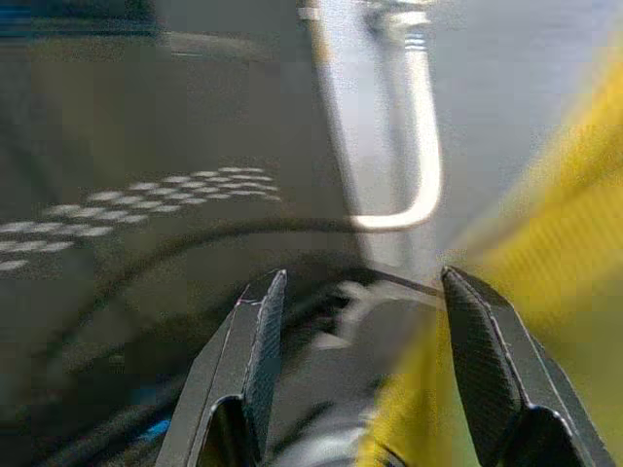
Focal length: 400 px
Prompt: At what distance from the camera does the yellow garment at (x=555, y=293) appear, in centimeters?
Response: Approximately 9.4 centimeters.

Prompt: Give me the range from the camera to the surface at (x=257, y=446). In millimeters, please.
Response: Close to 76 millimeters.

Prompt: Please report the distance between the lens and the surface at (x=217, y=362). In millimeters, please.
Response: I'd say 75 millimeters.

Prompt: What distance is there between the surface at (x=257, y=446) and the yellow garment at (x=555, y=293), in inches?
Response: 3.0 inches

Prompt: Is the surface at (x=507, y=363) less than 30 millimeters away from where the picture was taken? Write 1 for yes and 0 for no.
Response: 0

